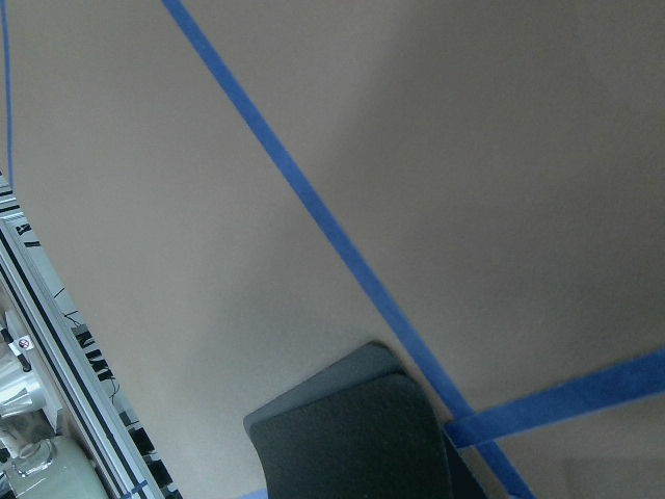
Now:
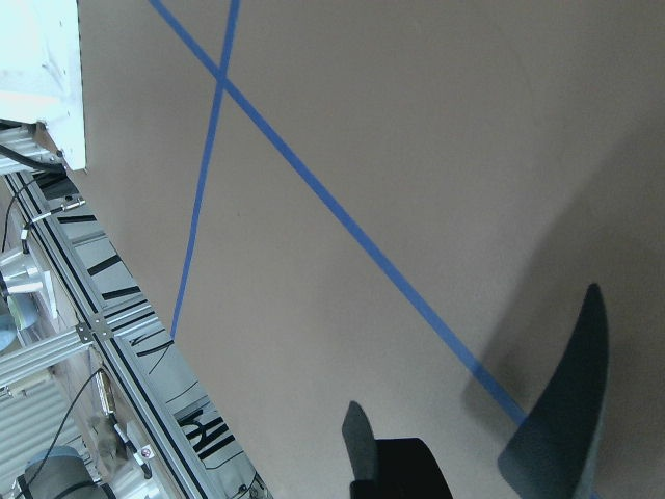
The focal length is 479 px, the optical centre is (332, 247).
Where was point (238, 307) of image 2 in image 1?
[57, 128]
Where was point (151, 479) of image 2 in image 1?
[30, 373]
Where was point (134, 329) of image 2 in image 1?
[23, 215]
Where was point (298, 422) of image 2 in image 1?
[122, 275]
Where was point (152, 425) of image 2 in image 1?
[33, 317]
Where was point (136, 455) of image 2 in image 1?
[12, 345]
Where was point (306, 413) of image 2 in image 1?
[127, 261]
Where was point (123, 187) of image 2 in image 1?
out of view
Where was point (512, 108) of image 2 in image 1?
out of view
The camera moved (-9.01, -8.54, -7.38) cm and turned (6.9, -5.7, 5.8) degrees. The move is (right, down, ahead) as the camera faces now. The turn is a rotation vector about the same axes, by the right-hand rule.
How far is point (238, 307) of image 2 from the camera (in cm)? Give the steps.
Match in image 1: (57, 128)
Lens distortion: small
Corrected for the turn = (57, 128) rotated by (-6.9, 5.7, -5.8) degrees = (114, 216)
Shift in x = 114 - 238 = -124 px
Pixels from centre = 114 - 332 = -218 px
Depth = (focal length * move right - pixels from centre * move ahead) / shift = (479 * (-9.01) - (-218) * (-7.38)) / (-124) = (-4315.79 - 1608.84) / (-124) = -5924.63 / (-124) = 47.8 cm
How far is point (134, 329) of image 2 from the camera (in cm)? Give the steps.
Match in image 1: (23, 215)
Lens distortion: small
Corrected for the turn = (23, 215) rotated by (-6.9, 5.7, -5.8) degrees = (87, 300)
Shift in x = 87 - 134 = -47 px
Pixels from centre = 87 - 332 = -245 px
Depth = (focal length * move right - pixels from centre * move ahead) / shift = (479 * (-9.01) - (-245) * (-7.38)) / (-47) = (-4315.79 - 1808.1) / (-47) = -6123.89 / (-47) = 130.3 cm
